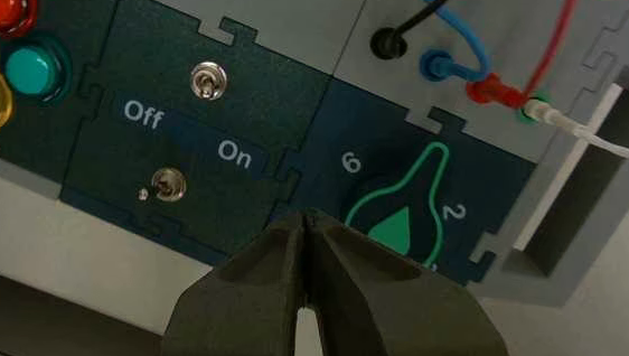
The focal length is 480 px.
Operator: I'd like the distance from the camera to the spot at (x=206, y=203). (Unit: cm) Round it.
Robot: 24
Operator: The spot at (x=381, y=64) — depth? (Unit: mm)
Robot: 213
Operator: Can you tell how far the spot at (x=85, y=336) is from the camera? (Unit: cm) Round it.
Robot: 52
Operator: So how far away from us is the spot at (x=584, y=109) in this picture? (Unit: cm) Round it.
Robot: 22
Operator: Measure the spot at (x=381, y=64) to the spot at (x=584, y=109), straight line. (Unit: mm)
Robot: 93
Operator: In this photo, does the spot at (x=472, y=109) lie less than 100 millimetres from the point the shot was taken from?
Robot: no
